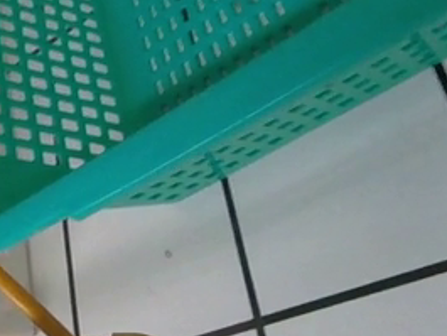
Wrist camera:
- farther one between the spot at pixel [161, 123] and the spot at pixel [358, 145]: The spot at pixel [358, 145]
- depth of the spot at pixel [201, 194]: 31.4cm
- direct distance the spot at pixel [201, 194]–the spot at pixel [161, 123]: 11.9cm
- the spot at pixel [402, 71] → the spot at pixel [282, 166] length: 6.5cm
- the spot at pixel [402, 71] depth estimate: 25.9cm
